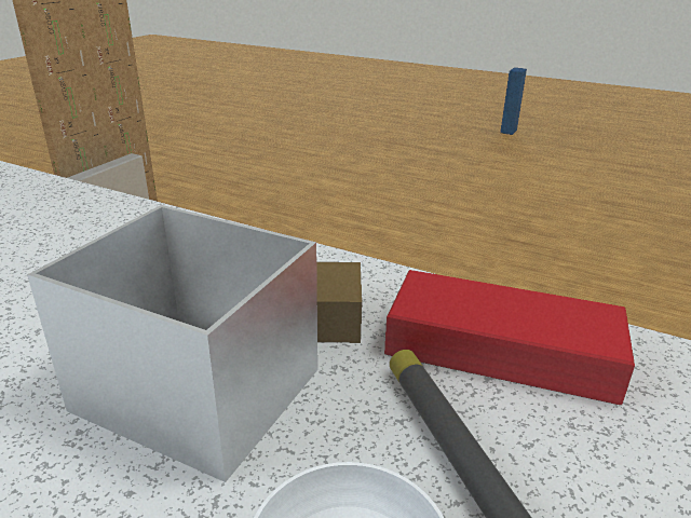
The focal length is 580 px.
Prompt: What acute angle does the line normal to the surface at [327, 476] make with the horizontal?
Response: About 13 deg

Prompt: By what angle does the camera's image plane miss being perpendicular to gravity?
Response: About 61 deg

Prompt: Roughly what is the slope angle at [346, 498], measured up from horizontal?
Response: About 55 deg

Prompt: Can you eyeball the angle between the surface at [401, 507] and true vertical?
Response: About 30 deg

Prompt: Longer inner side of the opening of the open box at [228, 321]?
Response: About 3.0 in

